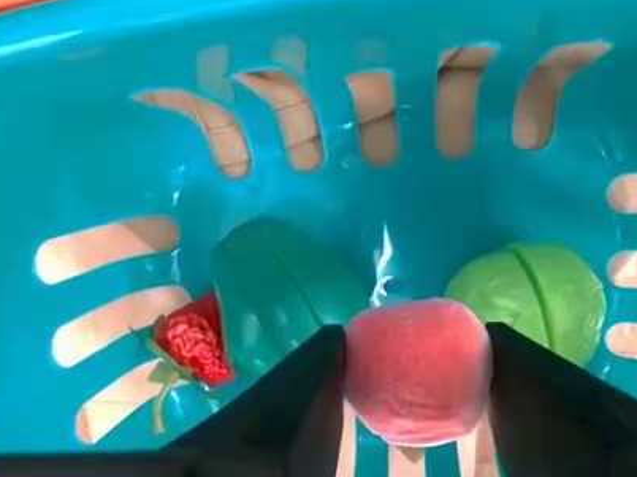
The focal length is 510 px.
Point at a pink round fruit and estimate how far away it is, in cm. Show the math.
Location: (419, 346)
Opposite edges: (418, 301), (418, 446)
Size in the image = 446 - 301 = 145 px
Real size ≈ 2.8 cm
Depth = focal length * real size / size in the image = 510 * 2.8 / 145 = 9.8 cm
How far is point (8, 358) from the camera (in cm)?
13.8
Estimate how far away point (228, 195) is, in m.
0.183
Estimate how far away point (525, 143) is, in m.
0.173
